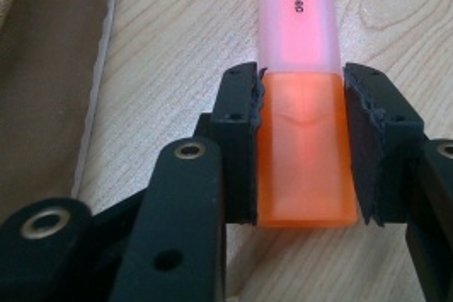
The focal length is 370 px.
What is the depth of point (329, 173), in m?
0.086
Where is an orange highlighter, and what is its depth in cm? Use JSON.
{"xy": [305, 191], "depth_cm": 8.4}
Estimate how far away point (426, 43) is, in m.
0.130
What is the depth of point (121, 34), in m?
0.128
